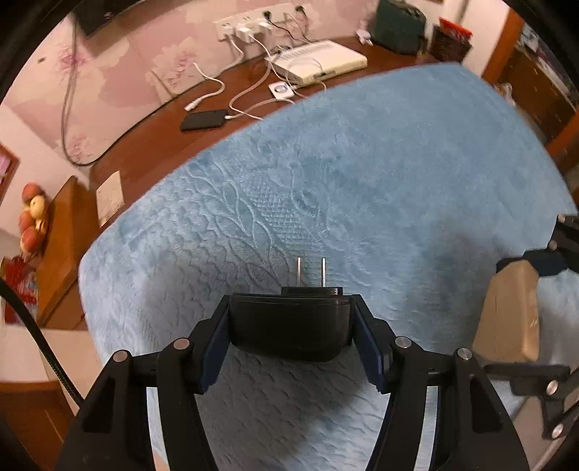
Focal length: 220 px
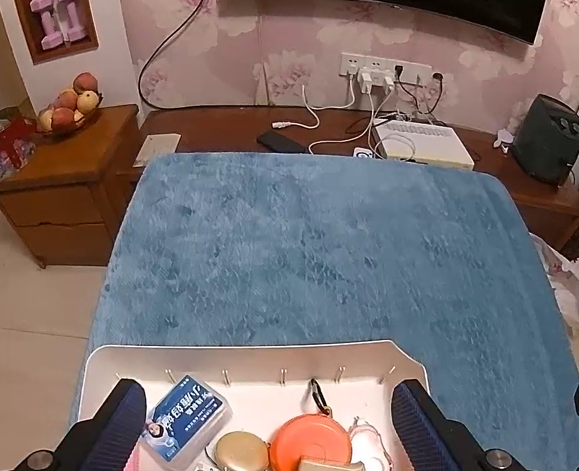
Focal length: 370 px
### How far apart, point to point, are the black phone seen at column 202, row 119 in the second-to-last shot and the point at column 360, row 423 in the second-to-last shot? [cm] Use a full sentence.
The 3D distance between the black phone seen at column 202, row 119 in the second-to-last shot and the point at column 360, row 423 in the second-to-last shot comes to 75.8 cm.

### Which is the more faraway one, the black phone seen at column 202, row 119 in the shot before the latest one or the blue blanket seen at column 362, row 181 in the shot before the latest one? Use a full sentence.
Comparing the black phone seen at column 202, row 119 in the shot before the latest one with the blue blanket seen at column 362, row 181 in the shot before the latest one, the object at greater depth is the black phone.

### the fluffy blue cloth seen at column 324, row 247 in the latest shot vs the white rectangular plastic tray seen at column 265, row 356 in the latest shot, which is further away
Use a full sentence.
Of the fluffy blue cloth seen at column 324, row 247 in the latest shot and the white rectangular plastic tray seen at column 265, row 356 in the latest shot, the more distant from the viewpoint is the fluffy blue cloth.

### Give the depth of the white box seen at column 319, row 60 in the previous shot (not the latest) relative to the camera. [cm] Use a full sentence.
In camera coordinates, the white box seen at column 319, row 60 in the previous shot (not the latest) has a depth of 58.7 cm.

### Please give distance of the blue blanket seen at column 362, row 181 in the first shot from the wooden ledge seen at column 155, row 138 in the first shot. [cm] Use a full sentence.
The wooden ledge seen at column 155, row 138 in the first shot lies at a distance from the blue blanket seen at column 362, row 181 in the first shot of about 74.4 cm.

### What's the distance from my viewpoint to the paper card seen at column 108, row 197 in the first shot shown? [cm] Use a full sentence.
The depth of the paper card seen at column 108, row 197 in the first shot shown is 54.4 cm.

